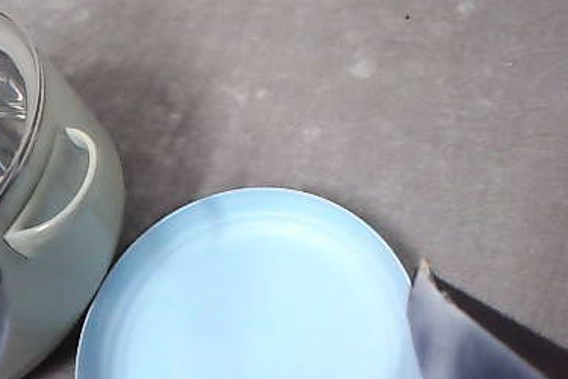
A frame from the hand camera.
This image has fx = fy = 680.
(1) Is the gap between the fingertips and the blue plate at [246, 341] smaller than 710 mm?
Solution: yes
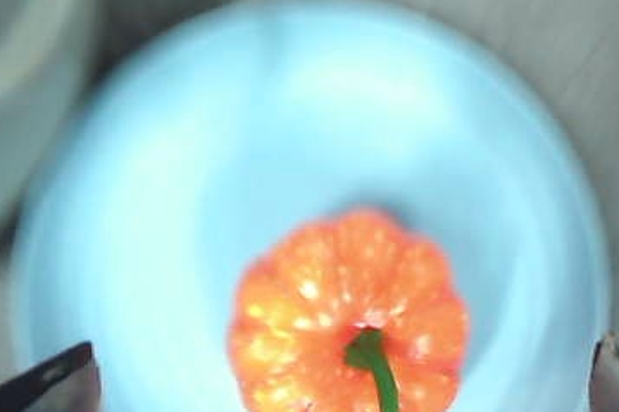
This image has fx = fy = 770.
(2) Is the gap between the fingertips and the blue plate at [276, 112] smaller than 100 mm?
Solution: no
